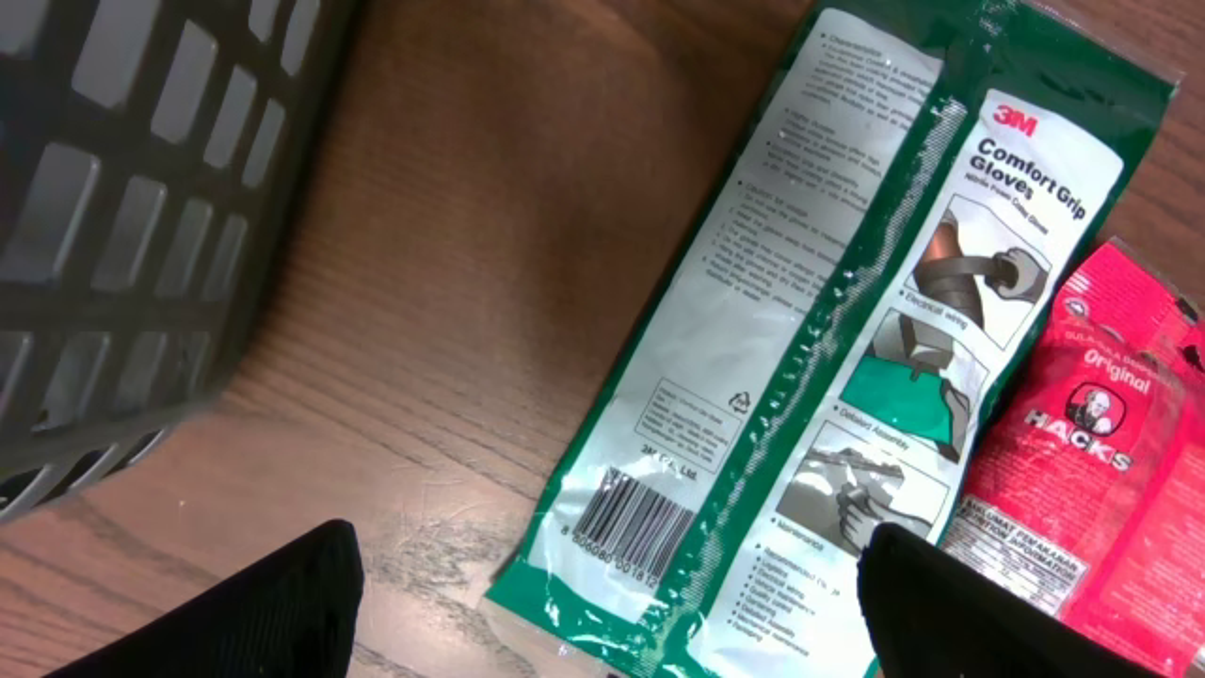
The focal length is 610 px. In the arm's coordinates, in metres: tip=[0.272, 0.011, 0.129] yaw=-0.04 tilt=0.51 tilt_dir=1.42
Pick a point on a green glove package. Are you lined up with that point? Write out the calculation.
Green glove package: pixel (947, 142)
Where the gripper would land: (575, 453)
Offset right in the picture: about 0.133 m
Offset up in the picture: about 0.115 m
Picture right, in the arm's axes = (cos(yaw), sin(yaw)) = (cos(-0.04), sin(-0.04)) = (0.999, -0.040)
Picture up, in the arm's axes = (-sin(yaw), cos(yaw)) = (0.040, 0.999)
Move = offset right * picture right + offset up * picture up = 0.133 * (0.999, -0.040) + 0.115 * (0.040, 0.999) = (0.137, 0.110) m
New position = tip + move = (0.272, 0.011) + (0.137, 0.110) = (0.409, 0.121) m
Distance to move = sqrt(0.137^2 + 0.110^2) = 0.176 m
Lined up (within 0.02 m)? 0.176 >= 0.02, so no
